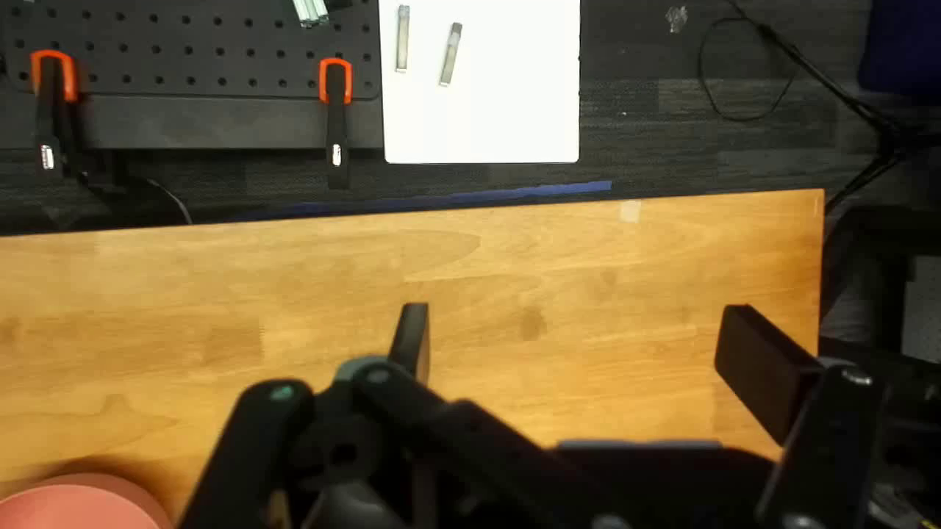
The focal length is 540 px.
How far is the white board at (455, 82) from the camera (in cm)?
64.6
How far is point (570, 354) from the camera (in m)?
0.607
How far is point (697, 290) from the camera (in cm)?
63.1
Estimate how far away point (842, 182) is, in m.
1.641
